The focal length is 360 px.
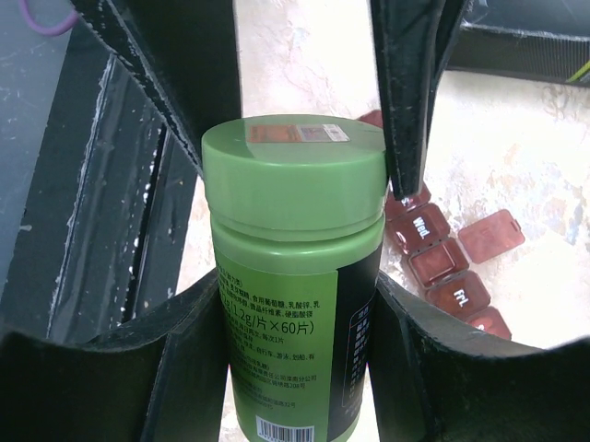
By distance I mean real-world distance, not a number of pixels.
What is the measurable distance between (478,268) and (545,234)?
0.193ft

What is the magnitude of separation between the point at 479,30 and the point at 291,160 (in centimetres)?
25.7

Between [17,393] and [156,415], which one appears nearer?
[17,393]

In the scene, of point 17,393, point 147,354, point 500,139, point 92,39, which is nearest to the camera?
point 17,393

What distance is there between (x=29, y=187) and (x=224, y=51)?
314 millimetres

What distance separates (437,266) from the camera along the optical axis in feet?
0.879

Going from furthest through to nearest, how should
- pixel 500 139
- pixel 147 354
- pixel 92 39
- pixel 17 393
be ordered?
pixel 92 39, pixel 500 139, pixel 147 354, pixel 17 393

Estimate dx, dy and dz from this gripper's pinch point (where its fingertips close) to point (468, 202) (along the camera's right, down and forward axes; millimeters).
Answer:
(136, -38, 143)

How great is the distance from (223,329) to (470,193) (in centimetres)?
24.7

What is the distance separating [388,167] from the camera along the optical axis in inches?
3.49

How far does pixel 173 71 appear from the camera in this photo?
0.288ft

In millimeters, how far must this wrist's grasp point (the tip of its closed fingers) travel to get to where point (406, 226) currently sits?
147

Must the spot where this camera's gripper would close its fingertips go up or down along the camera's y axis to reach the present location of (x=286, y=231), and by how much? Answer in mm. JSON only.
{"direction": "up", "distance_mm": 17}

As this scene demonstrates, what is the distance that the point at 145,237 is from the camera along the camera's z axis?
1.043 feet

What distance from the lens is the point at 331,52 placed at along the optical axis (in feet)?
1.062

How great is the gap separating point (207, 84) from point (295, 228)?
0.051m

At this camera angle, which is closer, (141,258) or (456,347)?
(456,347)

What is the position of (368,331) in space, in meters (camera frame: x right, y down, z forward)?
(0.021, 0.033, 0.113)

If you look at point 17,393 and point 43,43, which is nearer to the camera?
point 17,393

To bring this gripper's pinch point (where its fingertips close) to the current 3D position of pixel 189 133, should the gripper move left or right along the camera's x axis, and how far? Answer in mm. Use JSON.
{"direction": "left", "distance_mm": 29}

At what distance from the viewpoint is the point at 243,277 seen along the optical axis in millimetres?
91

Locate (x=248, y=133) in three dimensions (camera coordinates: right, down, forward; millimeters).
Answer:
(-14, -25, 96)

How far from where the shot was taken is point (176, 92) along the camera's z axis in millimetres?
90

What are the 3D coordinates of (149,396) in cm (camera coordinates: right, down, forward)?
(-2.6, 2.9, 6.1)

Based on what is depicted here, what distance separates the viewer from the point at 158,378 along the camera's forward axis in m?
0.064

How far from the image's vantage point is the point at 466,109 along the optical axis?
0.304 metres

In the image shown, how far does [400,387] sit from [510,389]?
0.047m
